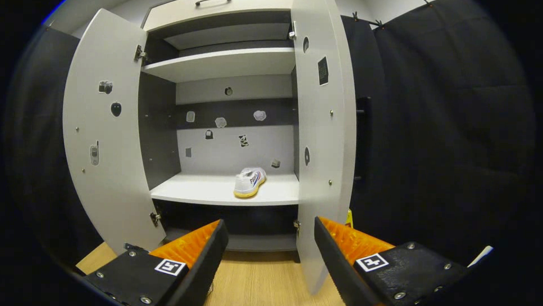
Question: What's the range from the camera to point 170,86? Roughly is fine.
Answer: 63 cm

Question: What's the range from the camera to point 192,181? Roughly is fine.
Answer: 65 cm

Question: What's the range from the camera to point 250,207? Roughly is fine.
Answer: 79 cm

